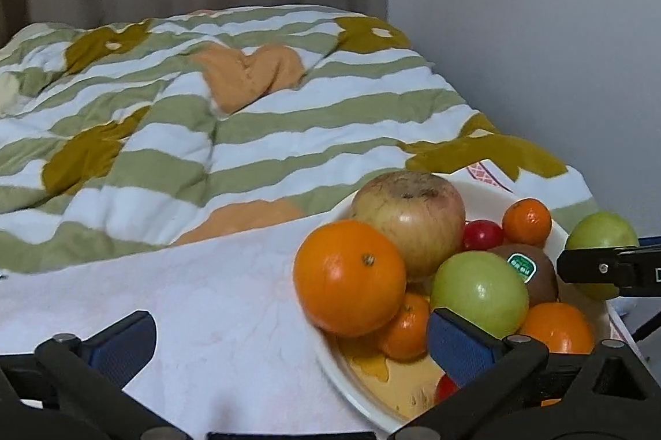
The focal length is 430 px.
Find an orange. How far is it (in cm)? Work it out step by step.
Pixel: (348, 276)
Endpoints: (335, 222), (365, 335)
Apparent size = √((365 - 335)² + (335 - 222)²) = 117 px
Physical size ≈ 5.8 cm
Depth = focal length × physical size / apparent size = 430 × 5.8 / 117 = 21.3 cm
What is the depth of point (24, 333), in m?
0.24
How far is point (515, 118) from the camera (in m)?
0.85
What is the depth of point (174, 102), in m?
0.68
